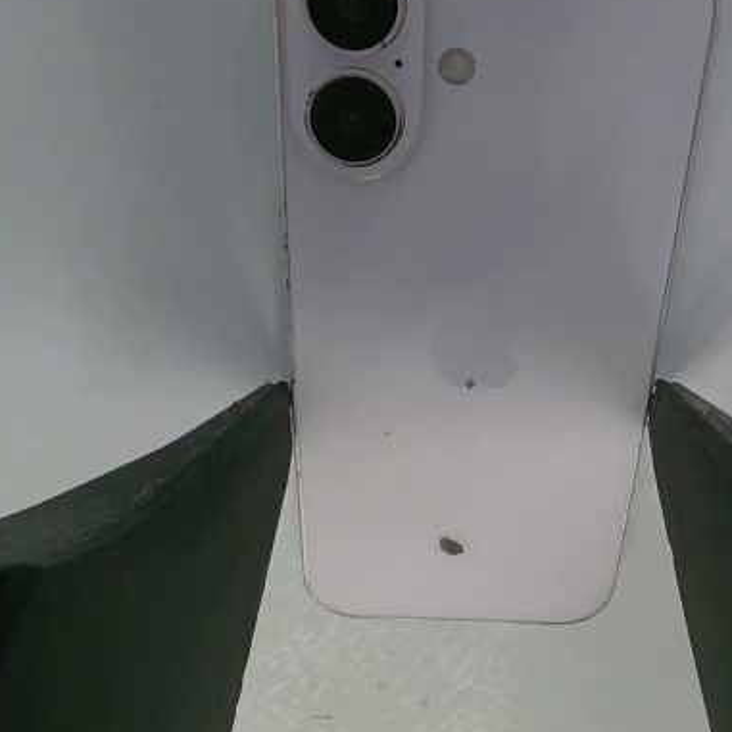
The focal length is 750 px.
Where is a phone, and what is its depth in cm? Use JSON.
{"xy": [492, 79], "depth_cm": 12.3}
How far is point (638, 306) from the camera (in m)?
0.141
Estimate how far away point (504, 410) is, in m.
0.150
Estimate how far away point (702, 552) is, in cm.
11.7
